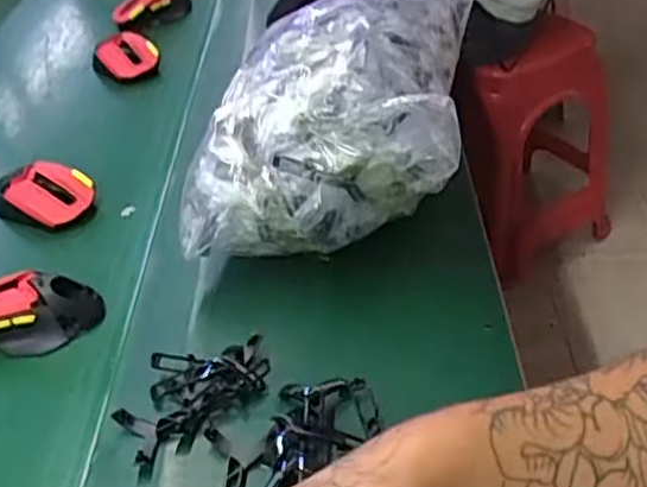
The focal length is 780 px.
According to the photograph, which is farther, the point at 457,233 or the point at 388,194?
the point at 457,233

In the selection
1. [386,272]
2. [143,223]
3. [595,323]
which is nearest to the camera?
[386,272]

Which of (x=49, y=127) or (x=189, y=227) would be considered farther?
(x=49, y=127)

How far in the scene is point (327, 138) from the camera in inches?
22.34

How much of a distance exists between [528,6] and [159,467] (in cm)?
104.6

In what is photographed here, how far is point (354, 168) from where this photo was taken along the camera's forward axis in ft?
1.865

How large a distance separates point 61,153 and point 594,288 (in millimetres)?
1134

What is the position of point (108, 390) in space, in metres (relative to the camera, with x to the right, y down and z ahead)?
(-0.152, 0.104, 0.558)

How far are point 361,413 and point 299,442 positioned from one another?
55mm

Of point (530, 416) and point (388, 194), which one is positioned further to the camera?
point (388, 194)

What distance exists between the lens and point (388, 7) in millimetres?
673

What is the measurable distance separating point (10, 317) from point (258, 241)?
197 mm

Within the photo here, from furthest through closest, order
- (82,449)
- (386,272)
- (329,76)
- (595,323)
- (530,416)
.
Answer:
(595,323)
(386,272)
(329,76)
(82,449)
(530,416)

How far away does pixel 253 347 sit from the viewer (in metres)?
0.578

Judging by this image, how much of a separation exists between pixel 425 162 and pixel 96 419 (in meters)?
0.296

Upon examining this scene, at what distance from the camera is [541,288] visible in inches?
61.63

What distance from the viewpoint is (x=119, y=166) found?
83.5 centimetres

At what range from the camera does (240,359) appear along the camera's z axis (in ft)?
1.894

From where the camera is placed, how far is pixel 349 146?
56.6 centimetres

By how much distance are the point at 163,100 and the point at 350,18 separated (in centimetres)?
33.2

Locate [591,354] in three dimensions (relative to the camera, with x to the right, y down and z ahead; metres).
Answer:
(0.527, 0.218, 1.532)

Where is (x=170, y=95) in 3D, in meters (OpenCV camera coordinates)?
(-0.175, -0.169, 0.901)

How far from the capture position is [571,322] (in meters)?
1.575
